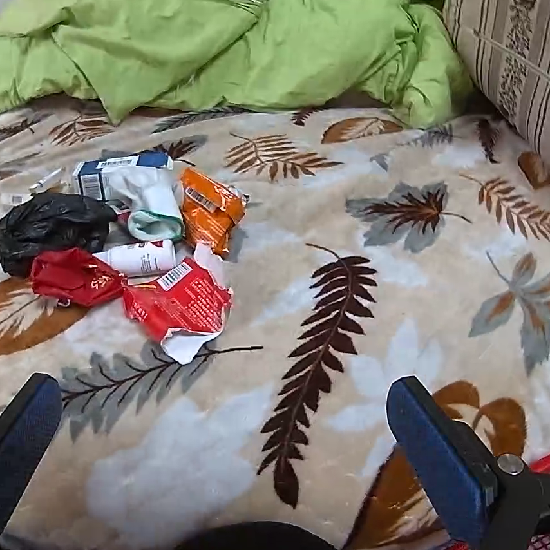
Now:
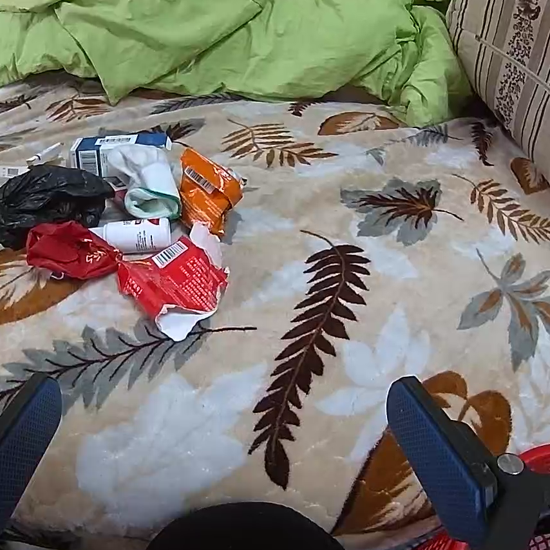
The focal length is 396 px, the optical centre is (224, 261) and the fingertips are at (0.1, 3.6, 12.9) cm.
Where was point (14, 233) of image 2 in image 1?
[19, 262]
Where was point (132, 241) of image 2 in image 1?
[137, 265]
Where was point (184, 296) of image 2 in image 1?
[190, 318]
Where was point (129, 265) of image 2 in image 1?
[134, 289]
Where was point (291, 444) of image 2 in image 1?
[300, 463]
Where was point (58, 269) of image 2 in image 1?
[64, 296]
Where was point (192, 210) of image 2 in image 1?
[195, 230]
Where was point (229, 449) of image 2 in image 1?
[239, 470]
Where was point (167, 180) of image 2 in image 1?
[169, 201]
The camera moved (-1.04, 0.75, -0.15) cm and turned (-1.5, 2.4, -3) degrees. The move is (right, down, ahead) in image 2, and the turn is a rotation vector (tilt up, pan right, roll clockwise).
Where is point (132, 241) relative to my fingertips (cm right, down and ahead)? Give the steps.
In image 1: (137, 265)
Lens distortion: small
With the camera's turn undone = (137, 265) rotated by (1.5, -2.4, 3) degrees = (120, 250)
Parallax in x = 120 - 132 = -12 px
Pixels from centre = 120 - 224 = -104 px
Depth = (focal length * move right - pixels from centre * move ahead) / parallax = (396 * (-1.04) - (-104) * (-0.15)) / (-12) = (-411.84 - 15.6) / (-12) = -427.44 / (-12) = 35.6 cm
Right of the camera = (x - centre x) * depth / focal length = (132 - 224) * 35.6 / 396 = -8.3 cm
Down from the camera = (y - centre y) * depth / focal length = (241 - 261) * 35.6 / 396 = -1.8 cm
Offset = (right, down, depth) - fingertips = (-8.3, -1.8, 35.6) - (0.1, 3.6, 12.9) = (-8.4, -5.4, 22.7) cm
Would the fingertips close on that exact spot? no
